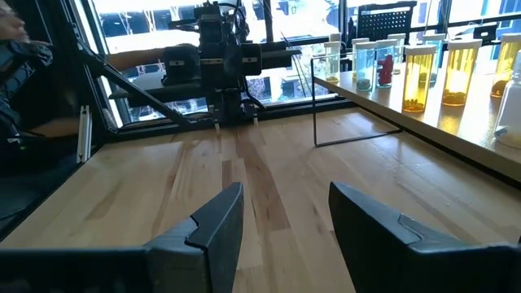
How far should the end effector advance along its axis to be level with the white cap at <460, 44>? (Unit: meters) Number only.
0.168
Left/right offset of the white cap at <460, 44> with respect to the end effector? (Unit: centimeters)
right 17.2
